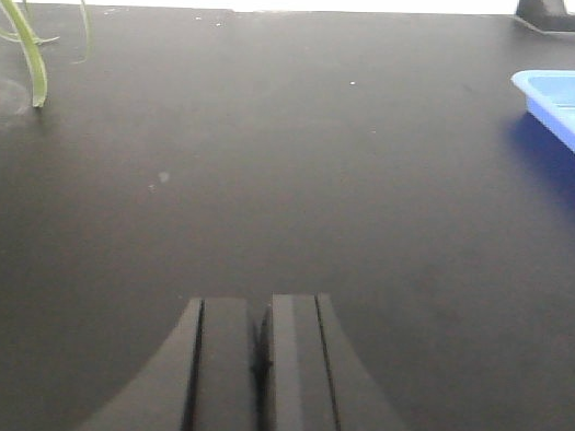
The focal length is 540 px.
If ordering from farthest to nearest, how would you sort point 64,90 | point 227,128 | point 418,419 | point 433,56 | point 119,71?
point 433,56 → point 119,71 → point 64,90 → point 227,128 → point 418,419

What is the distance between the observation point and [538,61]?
681 millimetres

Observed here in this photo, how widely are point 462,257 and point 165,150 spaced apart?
9.82 inches

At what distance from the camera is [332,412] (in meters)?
0.083

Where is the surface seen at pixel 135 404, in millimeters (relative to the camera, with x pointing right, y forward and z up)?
(-23, 81, -28)

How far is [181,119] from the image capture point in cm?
50.2

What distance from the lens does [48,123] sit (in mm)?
479

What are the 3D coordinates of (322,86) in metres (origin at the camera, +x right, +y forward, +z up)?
(0.038, 0.586, 0.140)

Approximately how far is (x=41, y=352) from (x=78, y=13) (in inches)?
24.79

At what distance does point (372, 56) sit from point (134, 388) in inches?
25.26

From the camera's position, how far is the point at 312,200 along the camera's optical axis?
0.404m

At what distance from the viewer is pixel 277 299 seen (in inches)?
4.43

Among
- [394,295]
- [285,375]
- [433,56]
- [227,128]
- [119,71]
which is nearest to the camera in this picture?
[285,375]

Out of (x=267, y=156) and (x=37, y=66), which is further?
(x=37, y=66)

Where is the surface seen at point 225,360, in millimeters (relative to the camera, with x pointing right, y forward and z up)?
(-11, 97, -26)

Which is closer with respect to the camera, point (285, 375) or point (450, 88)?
point (285, 375)

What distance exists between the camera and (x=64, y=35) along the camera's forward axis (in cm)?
67.8

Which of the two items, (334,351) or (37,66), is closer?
(334,351)

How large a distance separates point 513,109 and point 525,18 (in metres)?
0.362

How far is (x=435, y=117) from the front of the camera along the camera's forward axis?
0.533 meters

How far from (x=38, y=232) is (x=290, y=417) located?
31.6 cm

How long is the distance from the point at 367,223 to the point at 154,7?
0.587 meters

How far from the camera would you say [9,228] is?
0.354 meters
